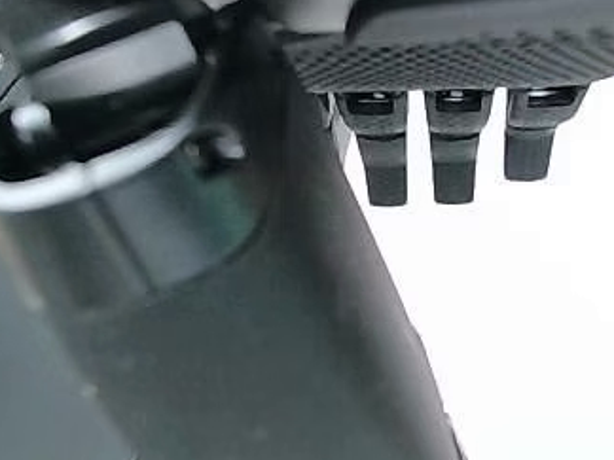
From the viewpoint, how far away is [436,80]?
8.9 cm

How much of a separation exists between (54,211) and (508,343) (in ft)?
1.802

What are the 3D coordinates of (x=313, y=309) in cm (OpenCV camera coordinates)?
(0.1, 0.9, 6.1)

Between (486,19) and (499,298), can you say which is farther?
(499,298)

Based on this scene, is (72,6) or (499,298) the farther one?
(499,298)

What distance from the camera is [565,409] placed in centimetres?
47.7

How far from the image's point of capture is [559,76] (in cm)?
8.4

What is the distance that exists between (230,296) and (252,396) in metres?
0.012

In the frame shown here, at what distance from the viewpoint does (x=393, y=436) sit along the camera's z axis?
70 mm

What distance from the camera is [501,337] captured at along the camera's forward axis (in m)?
0.551

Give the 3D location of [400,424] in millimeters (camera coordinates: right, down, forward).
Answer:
(12, 25, 70)

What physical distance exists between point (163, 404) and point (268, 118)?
32 millimetres

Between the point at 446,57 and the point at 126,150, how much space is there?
4.8 cm

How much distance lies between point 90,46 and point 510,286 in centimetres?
58.3

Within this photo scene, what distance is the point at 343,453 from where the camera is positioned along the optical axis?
0.067m

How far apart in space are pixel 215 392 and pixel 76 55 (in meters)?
0.035

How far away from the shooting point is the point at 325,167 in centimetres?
6.5

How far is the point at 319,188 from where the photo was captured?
0.207 ft

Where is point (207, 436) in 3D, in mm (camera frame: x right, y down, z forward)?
(-11, 23, 64)

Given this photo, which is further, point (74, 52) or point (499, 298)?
point (499, 298)

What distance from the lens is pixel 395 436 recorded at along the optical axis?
70 mm
